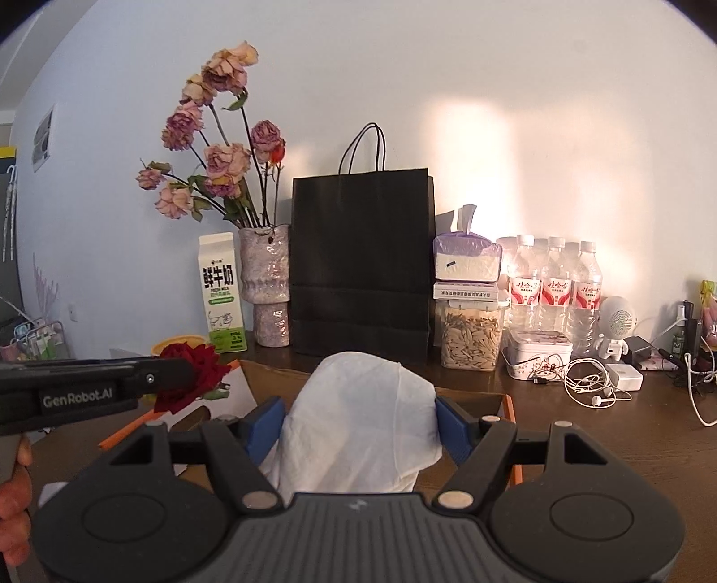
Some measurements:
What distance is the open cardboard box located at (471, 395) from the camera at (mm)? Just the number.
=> 319
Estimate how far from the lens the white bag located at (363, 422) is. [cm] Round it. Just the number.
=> 12
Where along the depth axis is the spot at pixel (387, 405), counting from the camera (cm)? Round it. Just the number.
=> 13
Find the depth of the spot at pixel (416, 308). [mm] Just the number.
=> 530
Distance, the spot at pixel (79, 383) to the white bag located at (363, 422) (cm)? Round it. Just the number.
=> 11
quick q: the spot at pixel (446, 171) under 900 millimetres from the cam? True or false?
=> true
